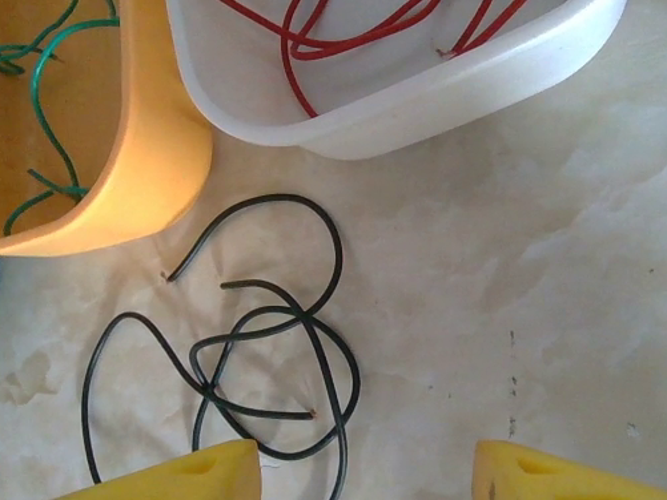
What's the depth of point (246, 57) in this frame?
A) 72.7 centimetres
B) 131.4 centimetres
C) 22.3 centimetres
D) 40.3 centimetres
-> C
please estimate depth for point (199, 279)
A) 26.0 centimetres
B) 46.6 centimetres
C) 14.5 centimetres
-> A
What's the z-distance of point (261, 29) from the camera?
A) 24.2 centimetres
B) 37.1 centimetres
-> A
